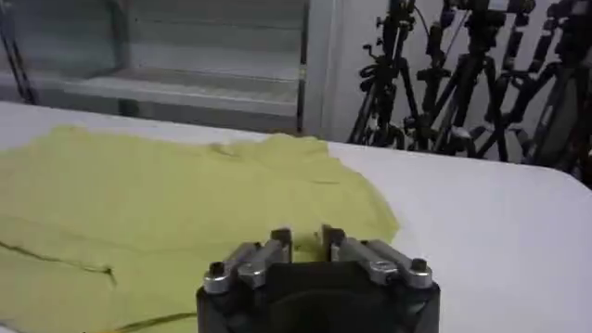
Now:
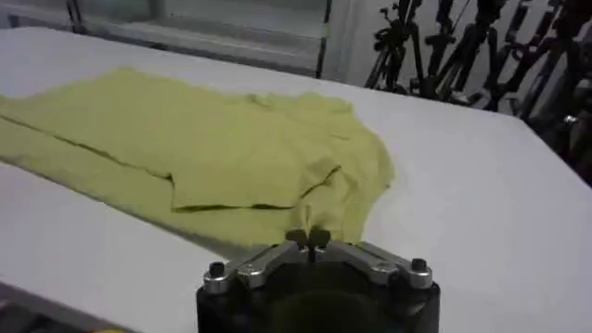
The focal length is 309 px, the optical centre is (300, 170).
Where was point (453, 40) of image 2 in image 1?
[447, 73]
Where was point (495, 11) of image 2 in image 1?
[489, 39]
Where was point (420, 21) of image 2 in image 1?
[409, 56]
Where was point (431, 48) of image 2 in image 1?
[423, 83]
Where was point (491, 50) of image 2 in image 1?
[489, 80]
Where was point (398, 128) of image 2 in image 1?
[411, 210]
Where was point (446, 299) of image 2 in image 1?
out of view
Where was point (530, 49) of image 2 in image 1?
[530, 75]
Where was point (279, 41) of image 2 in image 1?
[256, 86]
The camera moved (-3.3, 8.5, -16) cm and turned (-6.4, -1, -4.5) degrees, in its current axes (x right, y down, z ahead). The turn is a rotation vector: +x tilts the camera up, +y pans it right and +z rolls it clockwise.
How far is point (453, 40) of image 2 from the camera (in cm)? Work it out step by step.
Match in image 1: (447, 73)
Lens distortion: small
With the camera's turn undone = (447, 73) rotated by (6.4, 1, 4.5) degrees = (469, 45)
Shift in x = 469 - 453 = 16 px
Pixels from centre = 469 - 300 = 169 px
Depth = (focal length × move right - pixels from centre × move ahead) / shift = (309 × (-3.3) - 169 × (-16)) / 16 = (-1019.7 - (-2704)) / 16 = 1684.3 / 16 = 105.3 cm
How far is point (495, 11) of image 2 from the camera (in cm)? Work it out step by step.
Match in image 1: (489, 39)
Lens distortion: small
With the camera's turn undone = (489, 39) rotated by (6.4, 1, 4.5) degrees = (519, 11)
Shift in x = 519 - 495 = 24 px
Pixels from centre = 519 - 300 = 219 px
Depth = (focal length × move right - pixels from centre × move ahead) / shift = (309 × (-3.3) - 219 × (-16)) / 24 = (-1019.7 - (-3504)) / 24 = 2484.3 / 24 = 103.5 cm
